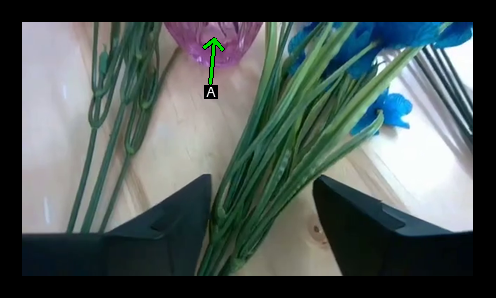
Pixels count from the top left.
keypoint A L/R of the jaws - left
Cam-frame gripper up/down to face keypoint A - up
